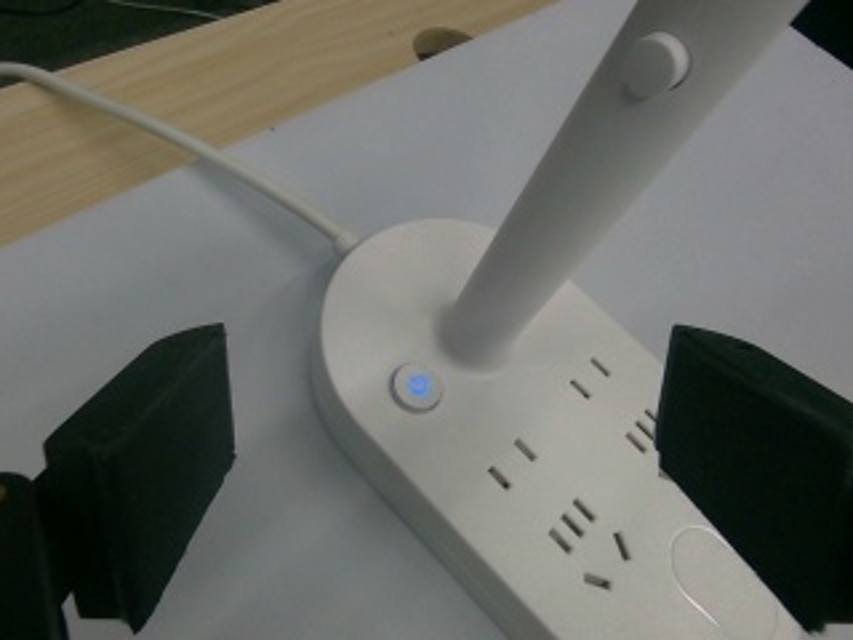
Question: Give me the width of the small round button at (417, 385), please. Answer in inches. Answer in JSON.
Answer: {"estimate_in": 0.6}

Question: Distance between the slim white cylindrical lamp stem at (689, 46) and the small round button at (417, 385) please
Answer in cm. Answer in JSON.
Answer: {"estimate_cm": 11.4}

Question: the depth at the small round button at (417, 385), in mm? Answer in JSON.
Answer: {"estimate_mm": 177}

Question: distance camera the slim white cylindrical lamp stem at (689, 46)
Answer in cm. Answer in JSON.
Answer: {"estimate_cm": 8.9}

